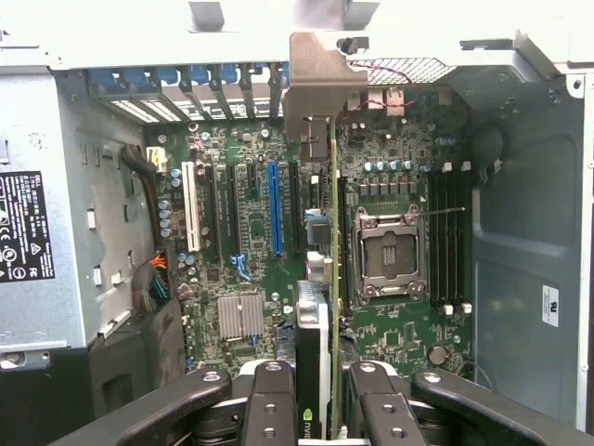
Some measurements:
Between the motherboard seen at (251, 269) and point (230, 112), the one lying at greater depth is the motherboard seen at (251, 269).
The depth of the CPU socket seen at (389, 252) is 380 mm.
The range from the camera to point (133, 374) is 248 mm.
